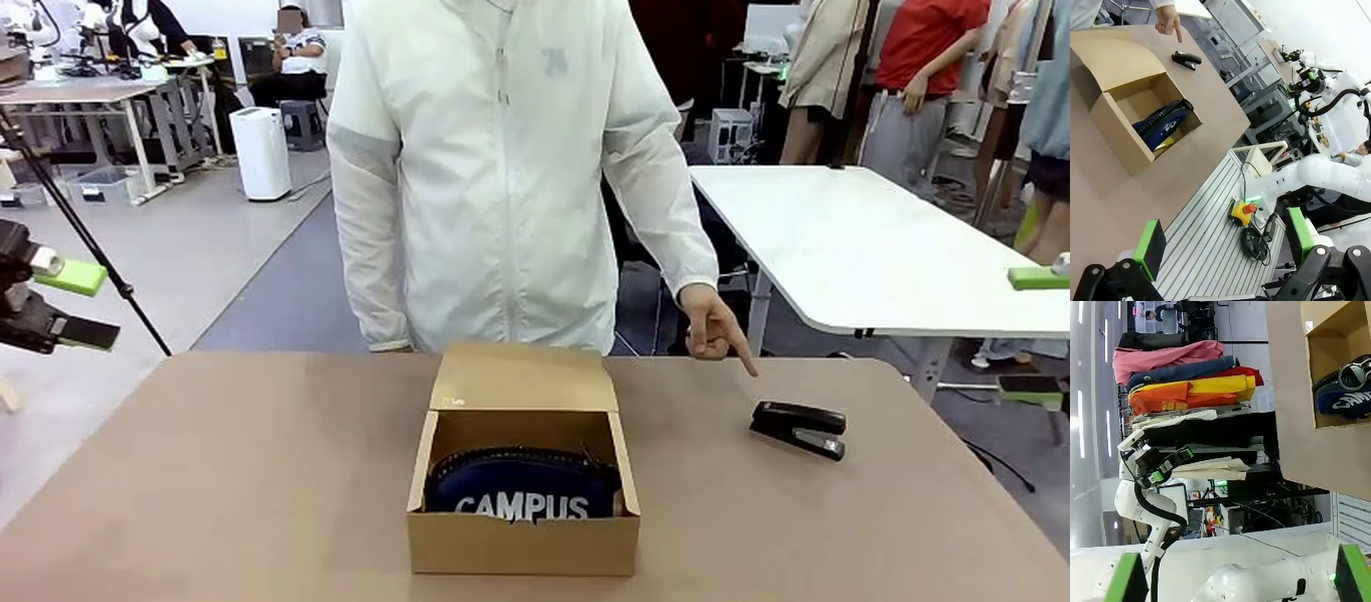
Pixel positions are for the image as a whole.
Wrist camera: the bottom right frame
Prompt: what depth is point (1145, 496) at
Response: About 93.9 centimeters.

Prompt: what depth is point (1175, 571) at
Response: About 190.7 centimeters.

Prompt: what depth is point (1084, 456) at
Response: About 536.7 centimeters.

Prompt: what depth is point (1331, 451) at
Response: About 78.0 centimeters.

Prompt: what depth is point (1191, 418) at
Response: About 203.7 centimeters.

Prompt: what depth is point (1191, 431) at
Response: About 208.1 centimeters.

